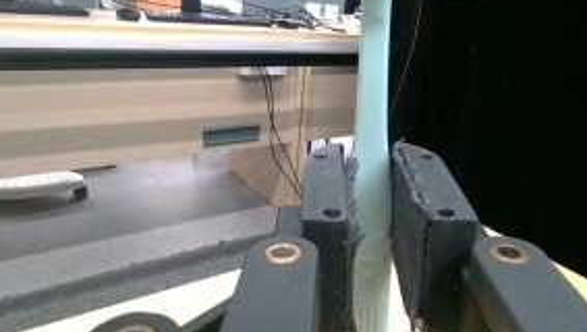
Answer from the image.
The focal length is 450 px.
the toothbrush at <374, 117> z-depth ... 0.1 m
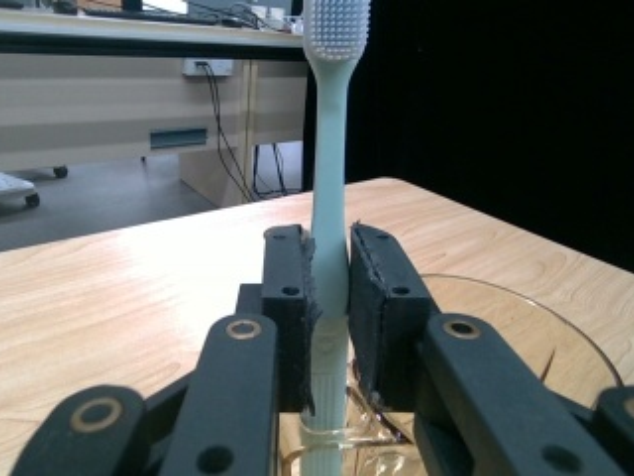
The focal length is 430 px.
the toothbrush handle at <329, 246> z-depth ... 0.1 m
